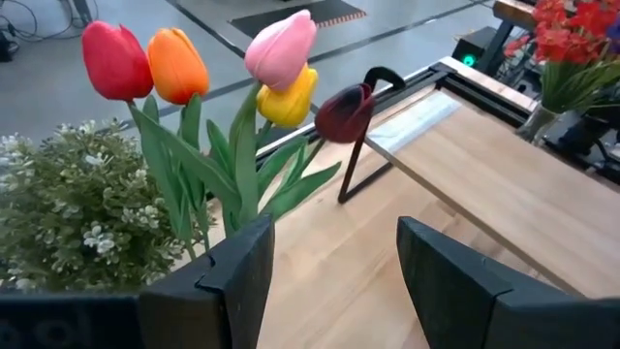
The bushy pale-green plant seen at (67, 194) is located 22.9 centimeters from the end effector's fingertips.
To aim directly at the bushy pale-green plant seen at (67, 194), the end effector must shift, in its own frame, down.
